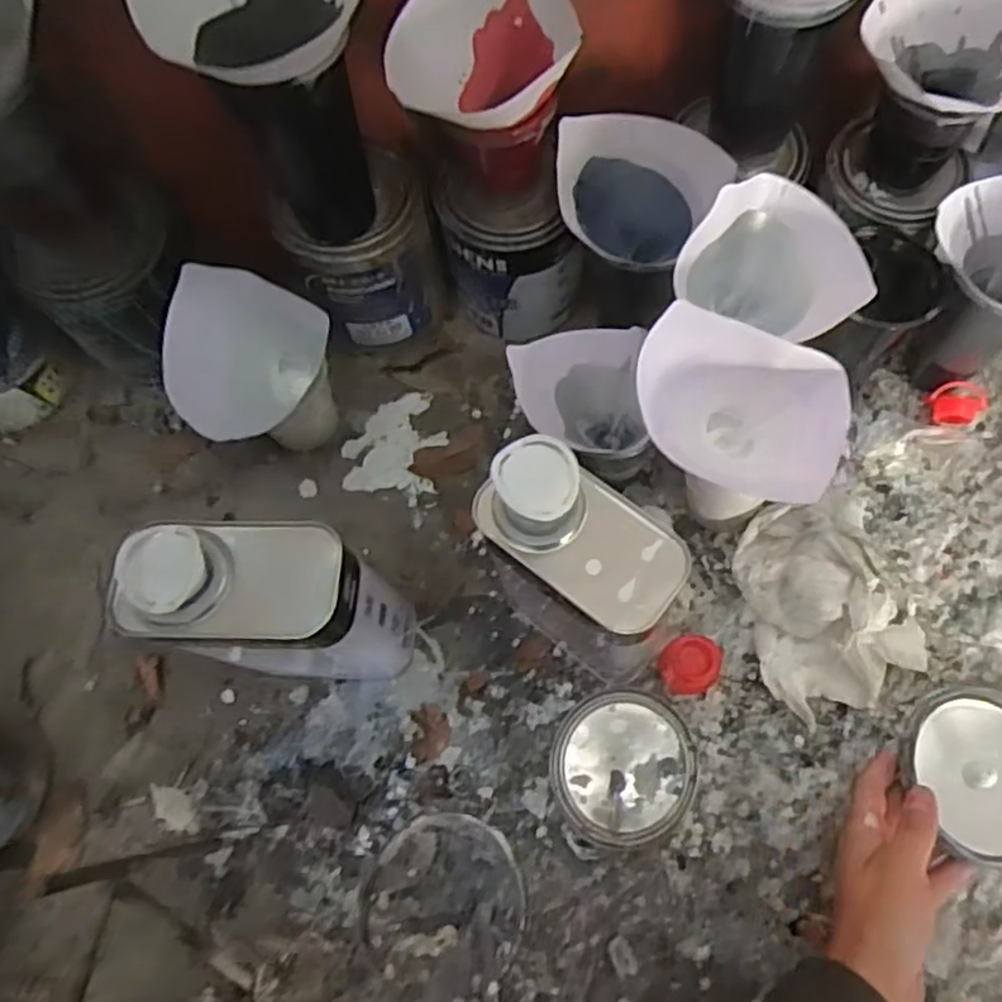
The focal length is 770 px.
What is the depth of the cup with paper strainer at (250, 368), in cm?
57.5
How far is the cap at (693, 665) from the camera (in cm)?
54.3
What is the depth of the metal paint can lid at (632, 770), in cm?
52.1
